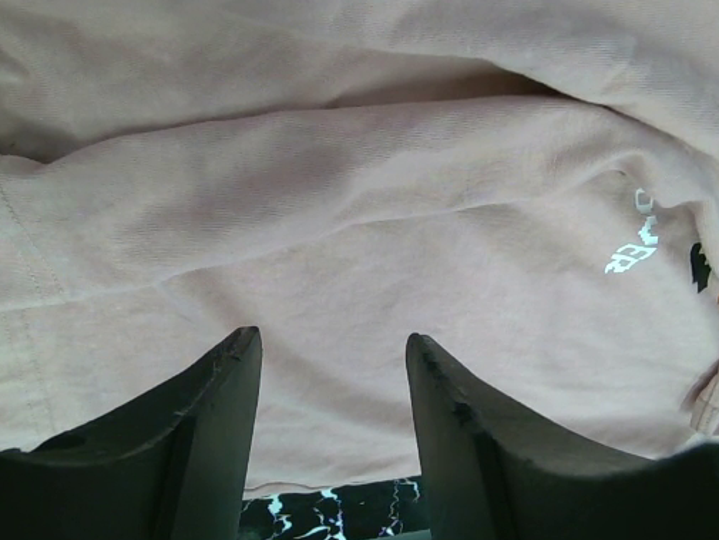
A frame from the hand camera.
Does reaching the cloth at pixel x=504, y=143 mean moving the hand left or right?

Right

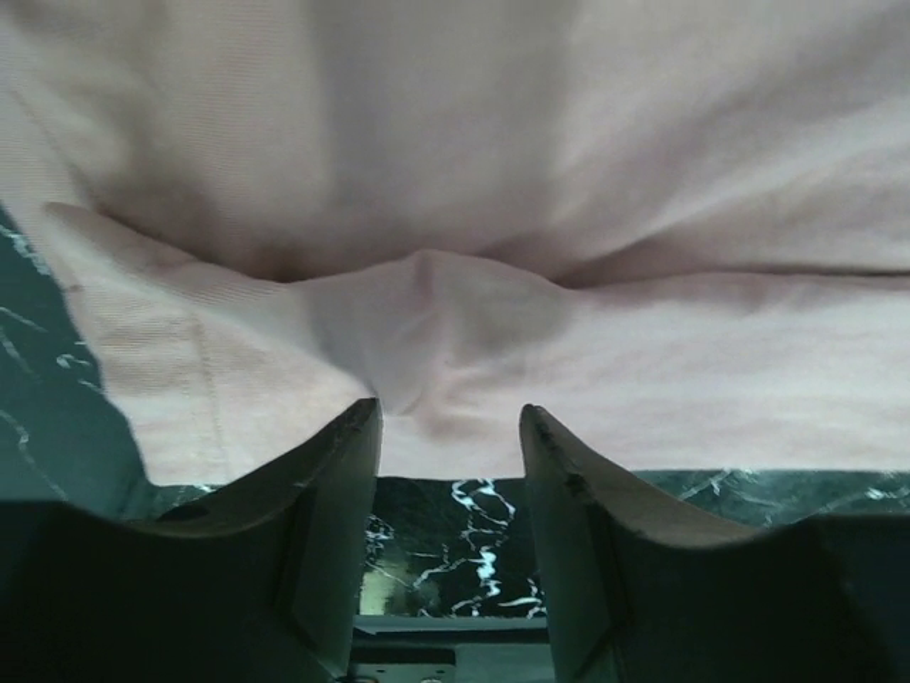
Does reaching the cloth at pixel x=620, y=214 mean moving the hand left or right?

Right

